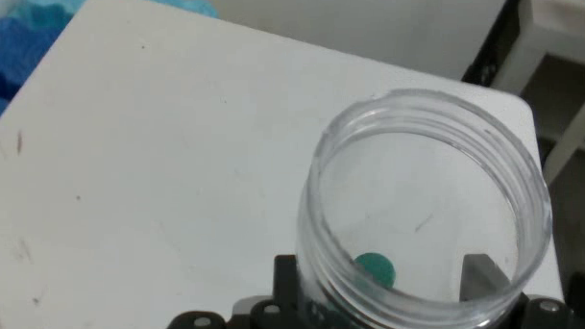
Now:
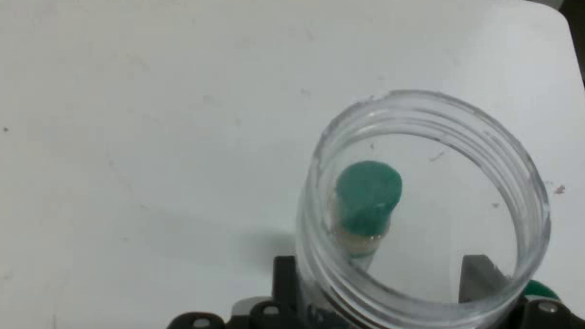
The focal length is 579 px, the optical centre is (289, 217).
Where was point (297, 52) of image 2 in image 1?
[309, 137]
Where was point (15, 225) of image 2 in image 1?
[92, 280]
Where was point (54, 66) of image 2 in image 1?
[114, 143]
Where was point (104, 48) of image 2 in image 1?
[154, 128]
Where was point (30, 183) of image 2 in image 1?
[101, 245]
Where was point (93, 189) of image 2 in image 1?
[151, 252]
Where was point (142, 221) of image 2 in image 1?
[190, 280]
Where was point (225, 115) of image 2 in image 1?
[252, 191]
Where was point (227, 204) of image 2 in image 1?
[255, 267]
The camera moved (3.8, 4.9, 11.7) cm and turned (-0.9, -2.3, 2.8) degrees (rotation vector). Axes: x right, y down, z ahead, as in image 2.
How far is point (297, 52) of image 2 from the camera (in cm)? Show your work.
In image 1: (309, 137)
Lens distortion: small
Corrected for the turn = (309, 137) rotated by (0.9, 2.3, -2.8) degrees = (328, 126)
Parallax in y = 126 - 52 = 74 px
Pixels from centre = 126 - 217 = -91 px
Depth = (focal length * move down - pixels from centre * move ahead) / parallax = (579 * 4.9 - (-91) * 11.7) / 74 = (2837.1 - (-1064.7)) / 74 = 3901.8 / 74 = 52.7 cm
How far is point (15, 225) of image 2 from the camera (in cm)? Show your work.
In image 1: (92, 280)
Lens distortion: small
Corrected for the turn = (92, 280) rotated by (0.9, 2.3, -2.8) degrees = (121, 279)
Parallax in x = 121 - 15 = 106 px
Pixels from centre = 121 - 289 = -168 px
Depth = (focal length * move right - pixels from centre * move ahead) / parallax = (579 * 3.8 - (-168) * 11.7) / 106 = (2200.2 - (-1965.6)) / 106 = 4165.8 / 106 = 39.3 cm
